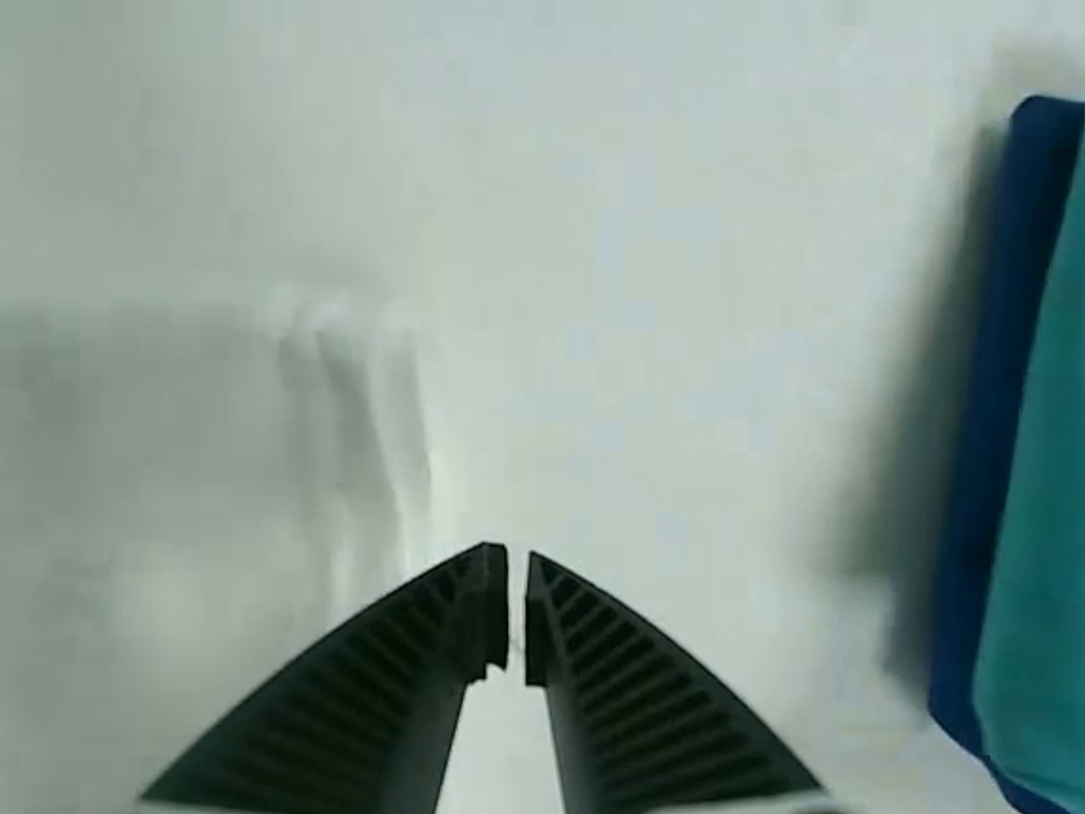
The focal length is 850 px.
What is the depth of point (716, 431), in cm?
18.2
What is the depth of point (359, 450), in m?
0.18
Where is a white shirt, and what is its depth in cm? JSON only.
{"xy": [173, 526], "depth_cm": 18.7}
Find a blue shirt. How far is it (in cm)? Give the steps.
Position in the image: (994, 416)
Endpoints: (946, 731), (1048, 98)
Size in the image = √((1048 - 946)² + (731 - 98)²) = 641 px
Real size ≈ 12.7 cm
Depth = focal length × real size / size in the image = 850 × 12.7 / 641 = 16.8 cm
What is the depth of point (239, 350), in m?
0.18
